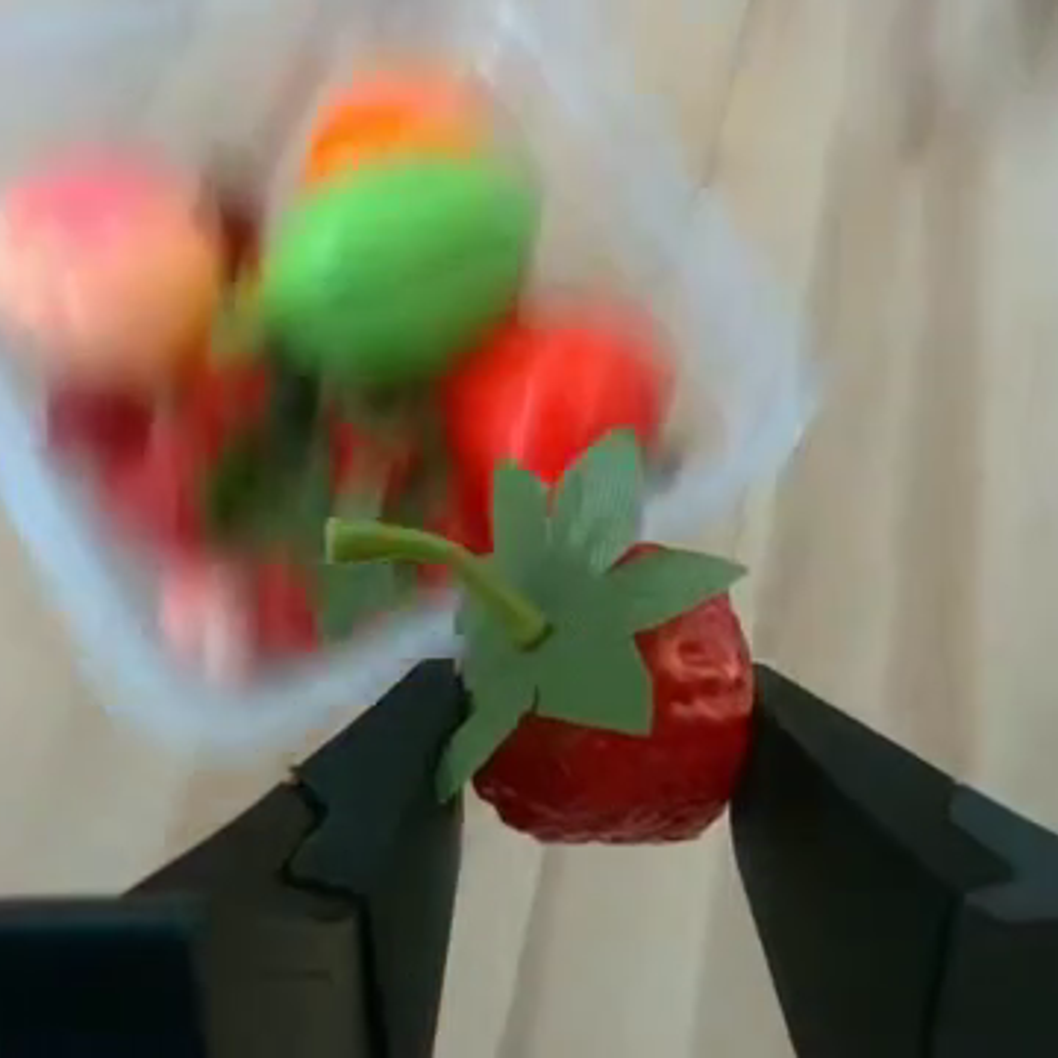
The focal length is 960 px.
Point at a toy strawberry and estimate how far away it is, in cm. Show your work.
Position in the image: (606, 674)
Edges: (504, 465), (621, 841)
Size in the image = sqrt((621 - 504)^2 + (841 - 465)^2) = 394 px
Actual size: about 3.9 cm
Distance from the camera = focal length * actual size / size in the image = 960 * 3.9 / 394 = 9.5 cm
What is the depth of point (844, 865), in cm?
7.4
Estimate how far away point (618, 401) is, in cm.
22.1
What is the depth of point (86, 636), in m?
0.21
